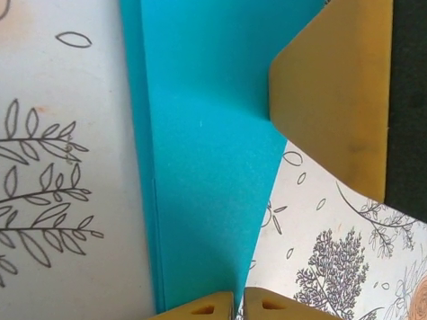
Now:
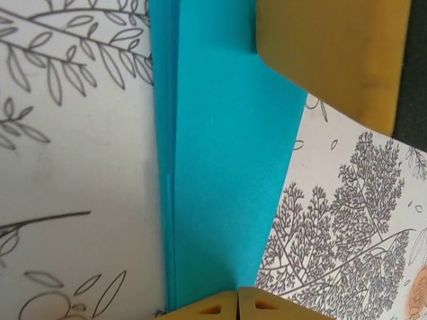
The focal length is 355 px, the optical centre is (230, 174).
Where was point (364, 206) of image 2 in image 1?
[326, 301]
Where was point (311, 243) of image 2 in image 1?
out of view
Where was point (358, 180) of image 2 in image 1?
[317, 279]
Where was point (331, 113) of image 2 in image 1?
[285, 225]
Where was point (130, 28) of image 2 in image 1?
[57, 205]
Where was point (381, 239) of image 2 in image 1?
out of view
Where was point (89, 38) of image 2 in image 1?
[9, 227]
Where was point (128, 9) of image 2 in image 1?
[54, 187]
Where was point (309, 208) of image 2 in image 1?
out of view
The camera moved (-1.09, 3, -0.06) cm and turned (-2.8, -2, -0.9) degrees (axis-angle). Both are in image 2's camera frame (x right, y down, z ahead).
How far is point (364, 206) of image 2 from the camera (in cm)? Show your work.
Same point in image 1: (326, 301)
Lens distortion: small
Without the rotation = (326, 301) rotated by (2.8, 2, 0.9) degrees = (336, 284)
Parallax in y = 284 - 206 = 78 px
Pixels from centre = 284 - 174 = 110 px
Depth = (focal length · move down - pixels from centre · move ahead) / parallax = (355 · 3 - 110 · (-0.06)) / 78 = (1065 - (-6.6)) / 78 = 1071.6 / 78 = 13.7 cm
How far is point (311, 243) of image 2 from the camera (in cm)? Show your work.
Same point in image 1: out of view, so can't triangulate
Depth ≈ 11.6 cm
